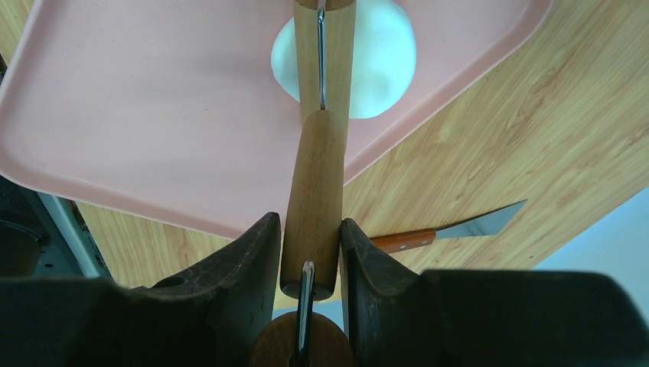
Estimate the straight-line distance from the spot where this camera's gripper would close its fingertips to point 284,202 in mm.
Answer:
160

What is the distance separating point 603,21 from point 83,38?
0.334m

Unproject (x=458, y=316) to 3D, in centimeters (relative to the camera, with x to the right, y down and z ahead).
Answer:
(1.3, 1.3, 3.2)

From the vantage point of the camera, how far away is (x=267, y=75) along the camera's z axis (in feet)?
0.669

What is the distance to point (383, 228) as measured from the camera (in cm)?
38.9

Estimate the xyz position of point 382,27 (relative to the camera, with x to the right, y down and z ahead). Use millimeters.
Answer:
(33, -84, 178)

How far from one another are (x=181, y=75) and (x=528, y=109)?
0.282m

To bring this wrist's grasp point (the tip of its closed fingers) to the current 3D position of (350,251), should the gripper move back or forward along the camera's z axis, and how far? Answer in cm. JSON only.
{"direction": "back", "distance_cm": 4.8}

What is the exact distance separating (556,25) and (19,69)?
0.327 metres

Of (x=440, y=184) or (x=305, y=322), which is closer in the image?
(x=305, y=322)

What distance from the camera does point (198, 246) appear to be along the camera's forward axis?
1.083ft

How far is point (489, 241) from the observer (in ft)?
1.625

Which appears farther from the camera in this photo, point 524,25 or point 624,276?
point 624,276

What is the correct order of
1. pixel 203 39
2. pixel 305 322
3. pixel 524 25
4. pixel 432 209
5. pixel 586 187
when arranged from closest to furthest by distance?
pixel 305 322
pixel 203 39
pixel 524 25
pixel 432 209
pixel 586 187

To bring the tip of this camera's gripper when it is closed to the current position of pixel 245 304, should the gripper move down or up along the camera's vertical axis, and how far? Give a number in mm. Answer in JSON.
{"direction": "down", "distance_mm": 17}

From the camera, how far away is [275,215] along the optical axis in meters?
0.146

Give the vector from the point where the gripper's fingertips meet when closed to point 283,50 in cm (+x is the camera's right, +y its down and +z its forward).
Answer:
(-1.5, -9.3, 3.8)

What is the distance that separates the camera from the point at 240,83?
204 millimetres

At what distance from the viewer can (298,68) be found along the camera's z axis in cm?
17.0

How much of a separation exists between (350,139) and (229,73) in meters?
0.107

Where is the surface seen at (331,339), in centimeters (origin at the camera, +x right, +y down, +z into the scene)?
(0.3, 4.4, 9.1)

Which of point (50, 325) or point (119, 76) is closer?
point (50, 325)

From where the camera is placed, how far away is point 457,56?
22.4cm

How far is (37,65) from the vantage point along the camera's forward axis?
0.170 meters

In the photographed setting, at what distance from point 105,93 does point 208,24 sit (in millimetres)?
74

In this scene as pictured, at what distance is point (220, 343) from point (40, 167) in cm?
22.3

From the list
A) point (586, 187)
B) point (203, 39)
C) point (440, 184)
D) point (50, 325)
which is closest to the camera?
point (50, 325)
